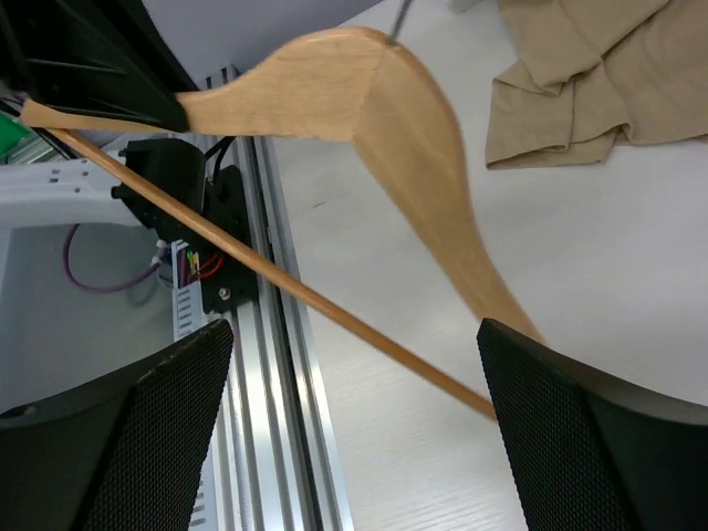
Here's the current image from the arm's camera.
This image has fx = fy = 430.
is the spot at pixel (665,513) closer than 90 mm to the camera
yes

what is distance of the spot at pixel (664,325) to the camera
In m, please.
approx. 0.329 m

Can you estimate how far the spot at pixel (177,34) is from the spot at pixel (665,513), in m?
approx. 0.738 m

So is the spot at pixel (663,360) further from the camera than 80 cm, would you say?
no

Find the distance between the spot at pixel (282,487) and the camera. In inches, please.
approx. 15.5 in

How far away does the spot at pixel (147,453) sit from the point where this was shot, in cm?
approx. 9.0 cm

